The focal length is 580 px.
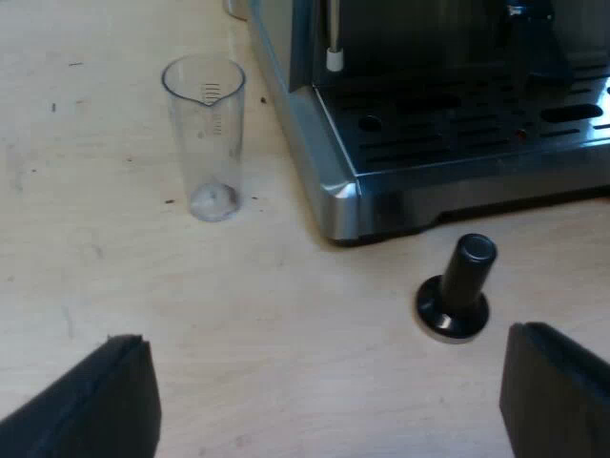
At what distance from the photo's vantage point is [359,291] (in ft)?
1.33

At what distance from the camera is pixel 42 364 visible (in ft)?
1.16

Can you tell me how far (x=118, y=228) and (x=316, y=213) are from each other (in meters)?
0.15

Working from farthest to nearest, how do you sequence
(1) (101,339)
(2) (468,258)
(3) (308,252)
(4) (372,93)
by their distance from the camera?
(4) (372,93) > (3) (308,252) > (1) (101,339) > (2) (468,258)

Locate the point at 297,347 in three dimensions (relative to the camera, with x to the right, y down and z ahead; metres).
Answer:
(-0.010, 0.067, 0.373)

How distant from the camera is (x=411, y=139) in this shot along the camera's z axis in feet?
1.42

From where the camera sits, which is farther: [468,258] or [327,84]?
[327,84]

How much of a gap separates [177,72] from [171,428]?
221 millimetres

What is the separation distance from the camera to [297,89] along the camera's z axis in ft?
1.55

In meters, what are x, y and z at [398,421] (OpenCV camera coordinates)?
(0.051, 0.106, 0.345)

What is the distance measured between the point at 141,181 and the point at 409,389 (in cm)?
26.4

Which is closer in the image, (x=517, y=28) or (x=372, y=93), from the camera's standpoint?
(x=517, y=28)

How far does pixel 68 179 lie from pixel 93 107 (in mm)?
96

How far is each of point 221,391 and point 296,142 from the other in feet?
0.67

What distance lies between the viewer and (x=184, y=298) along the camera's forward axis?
39.3 cm

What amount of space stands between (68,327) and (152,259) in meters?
0.07

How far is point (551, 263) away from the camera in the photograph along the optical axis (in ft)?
1.42

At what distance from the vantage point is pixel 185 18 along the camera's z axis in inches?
25.05

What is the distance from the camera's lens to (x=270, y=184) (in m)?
0.47

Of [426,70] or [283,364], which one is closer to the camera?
[283,364]

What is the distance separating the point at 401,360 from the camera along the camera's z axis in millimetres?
372

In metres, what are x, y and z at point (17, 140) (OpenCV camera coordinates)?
(-0.247, -0.086, 0.489)

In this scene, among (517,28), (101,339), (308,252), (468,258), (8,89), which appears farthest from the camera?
(8,89)
